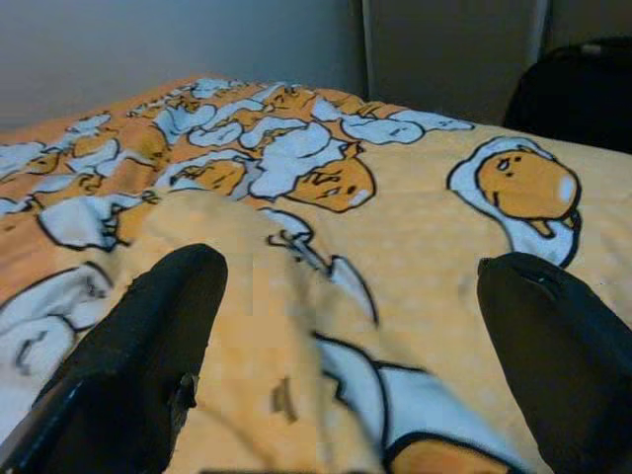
Work out how far the surface at [68, 159] is from the camera's viewpoint.
The surface at [68, 159] sits 78.1 centimeters from the camera.

What's the as-the-crow-flies distance from the surface at [573, 312] to the surface at [476, 187]?
From the surface at [573, 312] to the surface at [476, 187] it is 42.1 centimeters.

So how far away from us is the surface at [490, 193] in this picture?
By my estimate, the surface at [490, 193] is 44.9 centimeters from the camera.

